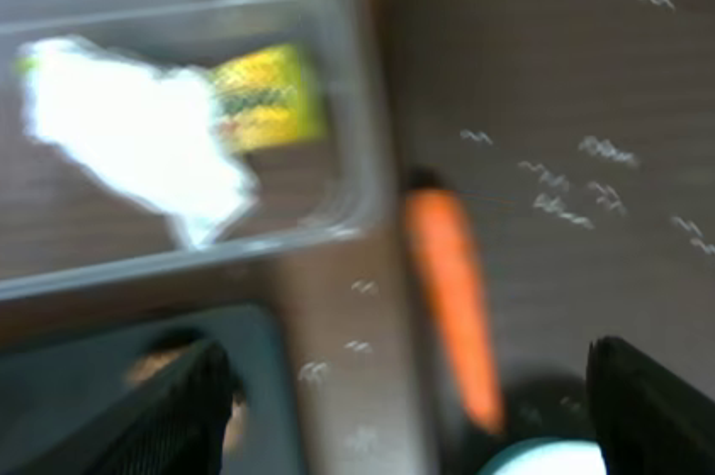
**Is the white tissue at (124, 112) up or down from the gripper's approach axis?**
down

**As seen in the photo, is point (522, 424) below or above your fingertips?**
below

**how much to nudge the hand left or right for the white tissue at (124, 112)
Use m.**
left 0.142 m

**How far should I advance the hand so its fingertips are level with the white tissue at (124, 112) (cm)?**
18.7 cm

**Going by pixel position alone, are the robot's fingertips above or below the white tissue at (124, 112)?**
below

